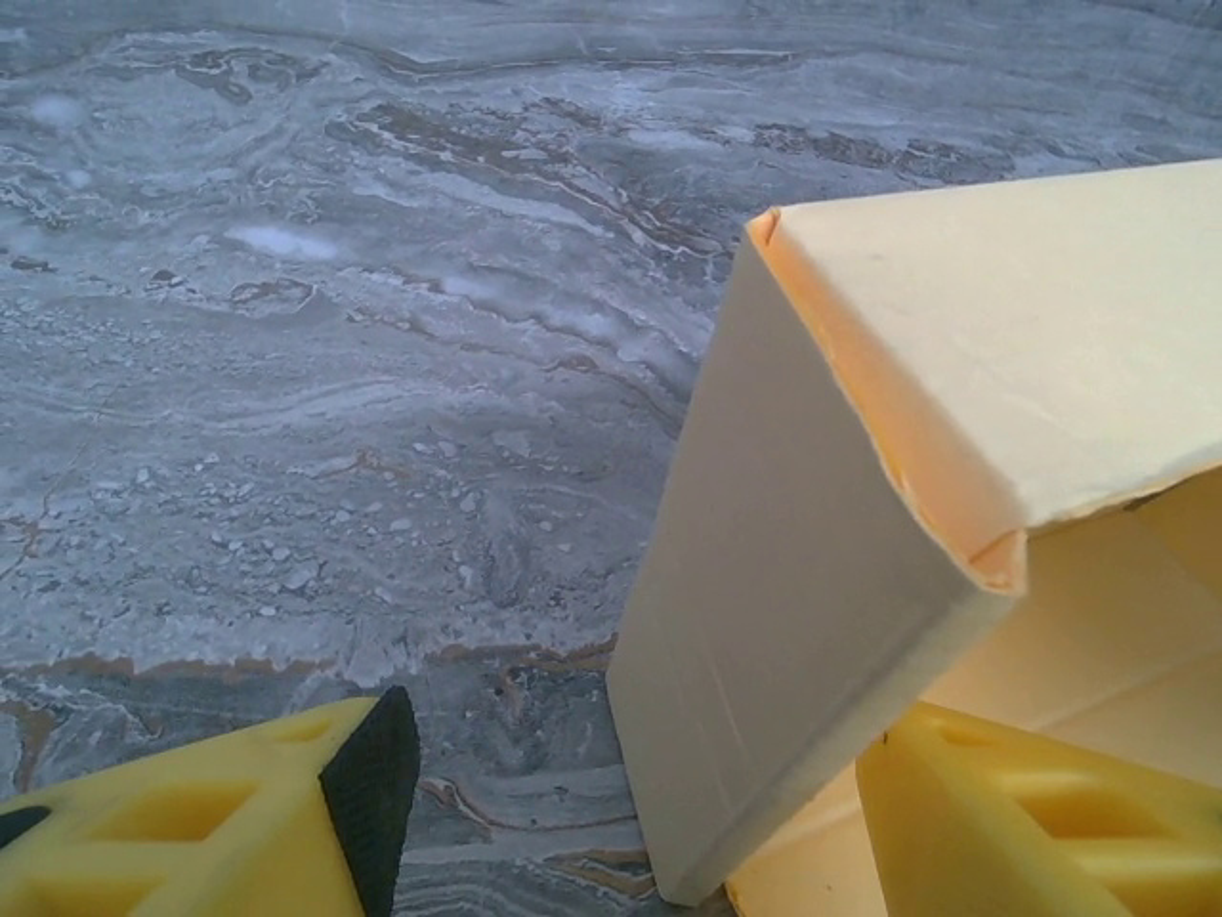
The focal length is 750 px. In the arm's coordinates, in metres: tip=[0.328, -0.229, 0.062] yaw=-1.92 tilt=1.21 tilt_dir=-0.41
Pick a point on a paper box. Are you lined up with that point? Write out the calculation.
Paper box: at (957, 402)
Spot straight below the gripper: (587, 851)
Error right in the image ≈ 0.016 m
Error up in the image ≈ 0.005 m
Image right, in the arm's axes = (cos(yaw), sin(yaw)) = (cos(-1.92), sin(-1.92)) = (-0.342, -0.940)
Image up, in the arm's axes = (-sin(yaw), cos(yaw)) = (0.940, -0.342)
Move = error right * image right + error up * image up = 0.016 * (-0.342, -0.940) + 0.005 * (0.940, -0.342) = (-0.001, -0.017) m
Goal = tip + move = (0.328, -0.229) + (-0.001, -0.017) = (0.327, -0.246) m
Length of the move = sqrt((-0.001)^2 + (-0.017)^2) = 0.017 m
Lined up (within 0.02 m)? 0.017 < 0.02, so yes
